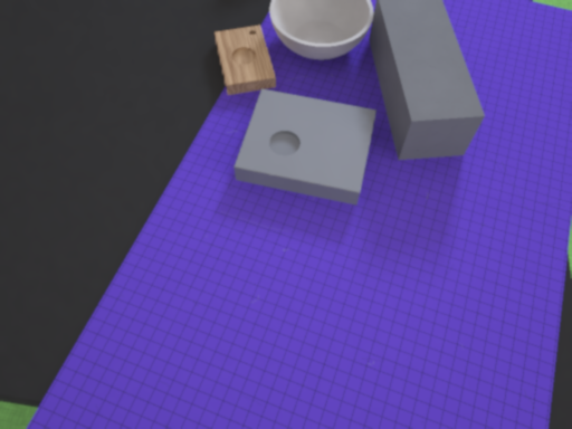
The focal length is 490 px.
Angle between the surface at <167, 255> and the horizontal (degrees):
0
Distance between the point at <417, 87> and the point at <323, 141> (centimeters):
8
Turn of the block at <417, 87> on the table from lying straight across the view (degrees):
85
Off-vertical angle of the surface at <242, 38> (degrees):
90
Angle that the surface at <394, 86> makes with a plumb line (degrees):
0
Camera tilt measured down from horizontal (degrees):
61
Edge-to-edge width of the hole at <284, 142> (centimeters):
2
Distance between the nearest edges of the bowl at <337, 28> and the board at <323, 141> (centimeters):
4
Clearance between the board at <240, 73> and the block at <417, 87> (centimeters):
9
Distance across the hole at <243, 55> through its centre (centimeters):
2
